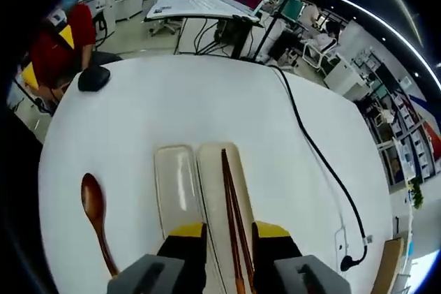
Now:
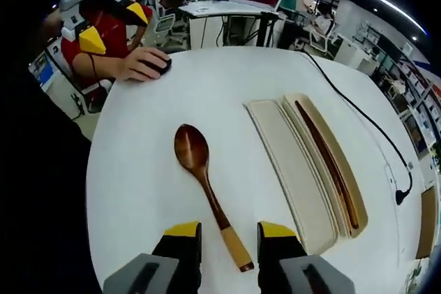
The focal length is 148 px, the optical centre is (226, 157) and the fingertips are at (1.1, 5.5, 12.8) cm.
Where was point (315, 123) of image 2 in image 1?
[234, 181]
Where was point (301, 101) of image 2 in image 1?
[229, 151]
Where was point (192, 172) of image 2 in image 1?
[91, 222]
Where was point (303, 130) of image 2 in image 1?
[209, 191]
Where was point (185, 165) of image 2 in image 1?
[87, 213]
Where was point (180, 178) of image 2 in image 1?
[85, 224]
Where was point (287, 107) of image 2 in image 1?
[200, 159]
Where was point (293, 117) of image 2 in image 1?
[202, 173]
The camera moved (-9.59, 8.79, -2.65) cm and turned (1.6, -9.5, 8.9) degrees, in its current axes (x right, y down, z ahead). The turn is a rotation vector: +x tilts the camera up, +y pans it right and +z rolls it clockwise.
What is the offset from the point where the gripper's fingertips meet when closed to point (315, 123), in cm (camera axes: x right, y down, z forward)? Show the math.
Same point in image 1: (234, 181)
Lens distortion: too large to triangulate
Estimated depth ≈ 20.2 cm
Right of the camera ≈ 14.3 cm
Down from the camera ≈ -5.4 cm
Offset = (right, down, depth) − fingertips = (14.3, -5.4, 20.2) − (1.1, 5.5, 12.8) = (13.2, -10.9, 7.4) cm
Would closing now pinch that exact spot? no
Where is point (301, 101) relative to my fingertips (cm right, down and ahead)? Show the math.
Same point in image 1: (229, 151)
Lens distortion: too large to triangulate
Estimated depth ≈ 21.8 cm
Right of the camera ≈ 13.0 cm
Down from the camera ≈ -9.6 cm
Offset = (right, down, depth) − fingertips = (13.0, -9.6, 21.8) − (1.1, 5.5, 12.8) = (11.9, -15.1, 9.0) cm
Would closing now pinch that exact spot? no
